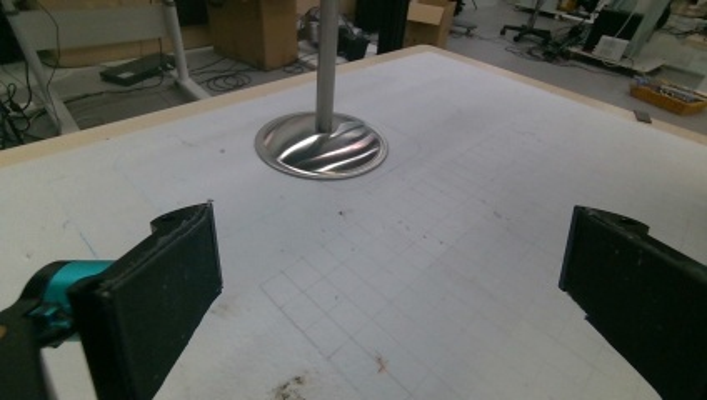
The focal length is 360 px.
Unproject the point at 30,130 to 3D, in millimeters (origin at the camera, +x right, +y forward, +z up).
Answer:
(-1338, 1491, 282)

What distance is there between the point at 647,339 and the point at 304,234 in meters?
0.246

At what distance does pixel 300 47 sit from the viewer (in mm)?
2384

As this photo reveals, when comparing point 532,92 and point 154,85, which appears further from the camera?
point 154,85

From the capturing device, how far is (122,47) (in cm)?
196.9

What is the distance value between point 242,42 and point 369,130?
6.521ft

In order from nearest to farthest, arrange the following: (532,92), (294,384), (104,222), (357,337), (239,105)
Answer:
(294,384) < (357,337) < (104,222) < (239,105) < (532,92)

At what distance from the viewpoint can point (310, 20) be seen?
242.0 cm

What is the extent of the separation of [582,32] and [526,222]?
3626 millimetres

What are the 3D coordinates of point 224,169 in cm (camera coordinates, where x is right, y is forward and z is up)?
(-12.6, 35.6, 2.9)

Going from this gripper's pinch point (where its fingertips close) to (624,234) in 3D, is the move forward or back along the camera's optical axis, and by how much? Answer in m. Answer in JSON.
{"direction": "back", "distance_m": 0.037}

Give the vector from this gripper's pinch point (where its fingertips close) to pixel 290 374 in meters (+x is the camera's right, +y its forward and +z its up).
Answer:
(-0.046, 0.093, -0.094)

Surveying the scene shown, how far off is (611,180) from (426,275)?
0.287 m

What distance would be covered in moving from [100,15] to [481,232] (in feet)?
6.164

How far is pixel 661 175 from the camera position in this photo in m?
0.429

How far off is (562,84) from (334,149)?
8.809 ft

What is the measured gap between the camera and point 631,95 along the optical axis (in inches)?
96.32

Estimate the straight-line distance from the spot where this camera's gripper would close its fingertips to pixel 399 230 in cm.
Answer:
19.9

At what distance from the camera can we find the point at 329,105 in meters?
0.388

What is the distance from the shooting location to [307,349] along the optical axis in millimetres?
218

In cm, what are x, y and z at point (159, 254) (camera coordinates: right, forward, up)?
(-3.5, 6.5, -1.0)

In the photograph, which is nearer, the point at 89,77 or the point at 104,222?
the point at 104,222

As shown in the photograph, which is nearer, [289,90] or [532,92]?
[289,90]

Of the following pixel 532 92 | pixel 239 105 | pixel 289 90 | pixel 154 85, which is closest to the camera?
pixel 239 105

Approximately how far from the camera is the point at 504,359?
0.736ft

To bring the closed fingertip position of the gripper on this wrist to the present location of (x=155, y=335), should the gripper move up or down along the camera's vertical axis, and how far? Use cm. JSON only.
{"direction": "down", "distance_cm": 1.8}

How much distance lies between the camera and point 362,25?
2.969 m
